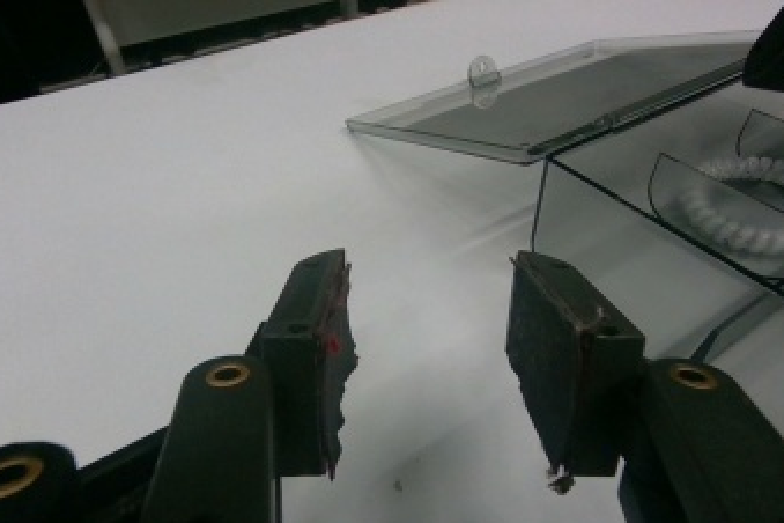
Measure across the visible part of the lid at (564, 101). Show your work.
True size ≈ 15.6 cm
Endpoints: (355, 129), (733, 79)
Size in the image = √((733 - 355)² + (129 - 79)²) = 381 px
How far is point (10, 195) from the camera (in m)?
0.221
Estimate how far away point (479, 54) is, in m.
0.317
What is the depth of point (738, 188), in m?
0.205
